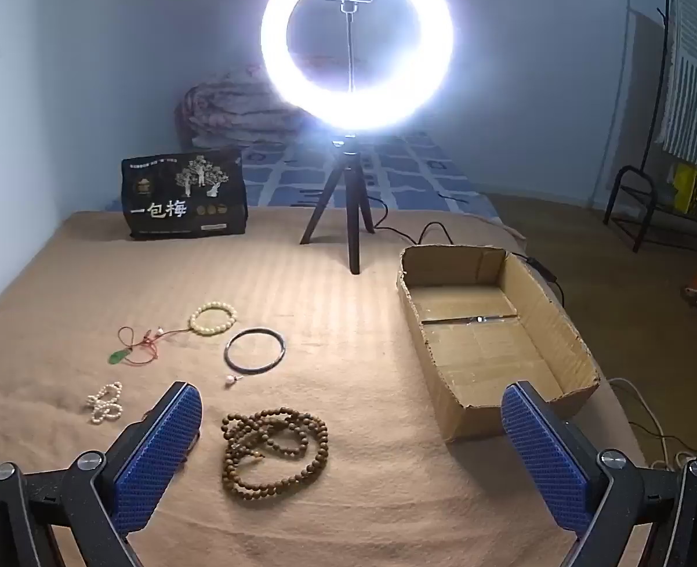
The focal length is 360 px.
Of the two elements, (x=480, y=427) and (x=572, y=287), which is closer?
(x=480, y=427)

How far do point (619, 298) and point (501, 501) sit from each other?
1.21m

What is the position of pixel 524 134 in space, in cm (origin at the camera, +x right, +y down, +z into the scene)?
(93.1, -78.5, 160.9)

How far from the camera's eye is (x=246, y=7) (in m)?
1.20

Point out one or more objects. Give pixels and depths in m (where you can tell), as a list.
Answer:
- wooden bead strand [275, 446]
- open cardboard box [492, 341]: 0.404 m

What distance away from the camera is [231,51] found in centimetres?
132.6

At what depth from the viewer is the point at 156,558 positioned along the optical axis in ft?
0.62

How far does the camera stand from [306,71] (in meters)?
0.43

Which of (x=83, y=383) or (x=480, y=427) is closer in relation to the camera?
(x=480, y=427)

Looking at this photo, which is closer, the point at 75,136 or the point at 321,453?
the point at 321,453

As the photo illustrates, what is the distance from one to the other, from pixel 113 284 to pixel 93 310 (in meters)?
0.06

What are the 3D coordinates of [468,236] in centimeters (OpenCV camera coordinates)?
(22.7, -8.9, 64.6)

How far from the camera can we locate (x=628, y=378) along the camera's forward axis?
0.74 metres

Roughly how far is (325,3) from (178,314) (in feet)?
1.53

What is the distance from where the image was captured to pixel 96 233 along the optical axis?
599 mm

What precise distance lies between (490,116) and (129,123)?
5.250ft

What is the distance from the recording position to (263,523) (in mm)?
231

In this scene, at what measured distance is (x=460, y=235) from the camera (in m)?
0.64
